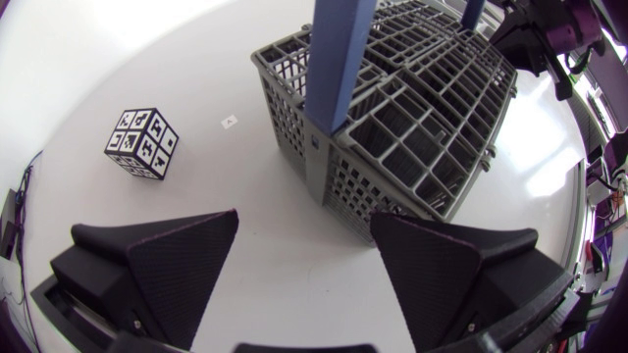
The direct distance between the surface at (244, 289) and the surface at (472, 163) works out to 19.8 centimetres.
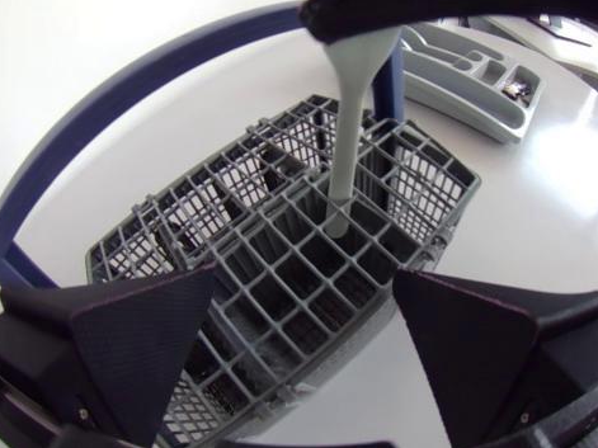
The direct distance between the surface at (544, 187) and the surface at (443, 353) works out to 33.6 centimetres.
